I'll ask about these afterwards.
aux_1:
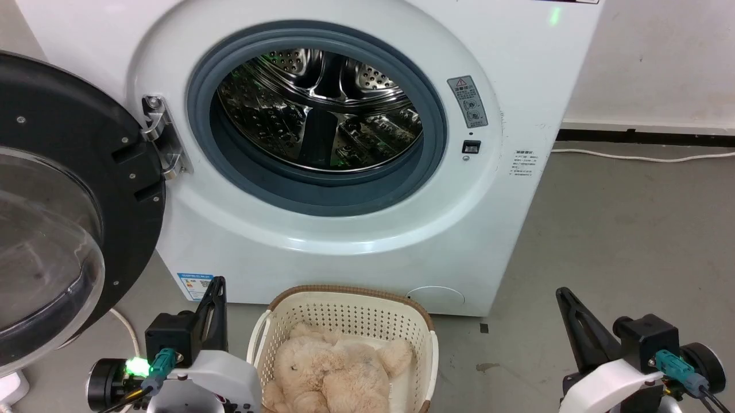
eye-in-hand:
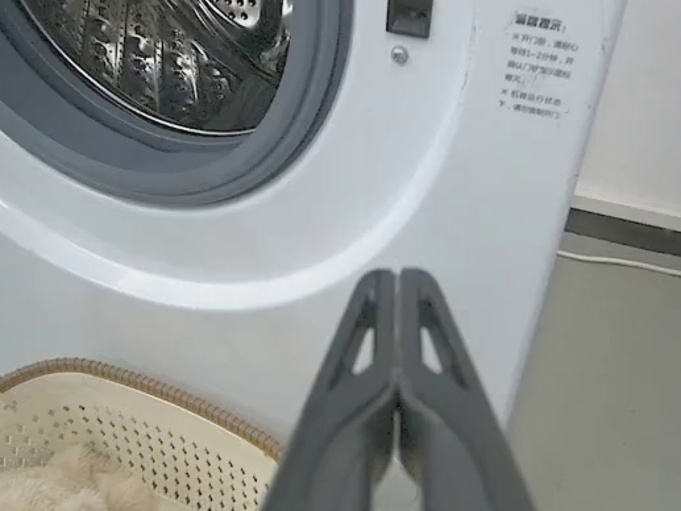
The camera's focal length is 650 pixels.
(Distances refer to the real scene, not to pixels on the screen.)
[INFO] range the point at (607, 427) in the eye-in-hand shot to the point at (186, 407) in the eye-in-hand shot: 0.455 metres
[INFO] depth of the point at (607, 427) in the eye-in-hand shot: 0.699 metres
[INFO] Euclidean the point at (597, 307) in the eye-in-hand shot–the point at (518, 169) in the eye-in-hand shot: 0.590 metres
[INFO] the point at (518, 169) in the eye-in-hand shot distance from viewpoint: 0.321 metres
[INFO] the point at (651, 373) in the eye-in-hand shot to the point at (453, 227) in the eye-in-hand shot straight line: 0.529 metres
